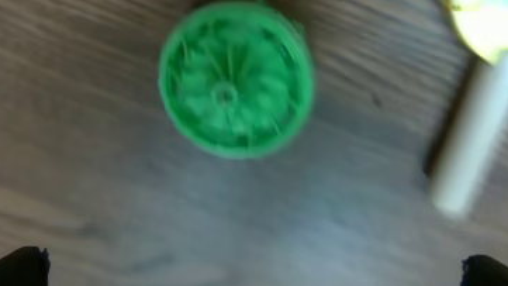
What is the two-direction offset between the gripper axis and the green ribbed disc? Left 0.6 centimeters, then up 1.6 centimeters
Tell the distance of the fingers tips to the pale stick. 9.4 centimeters
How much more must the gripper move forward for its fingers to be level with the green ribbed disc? 6.4 centimeters
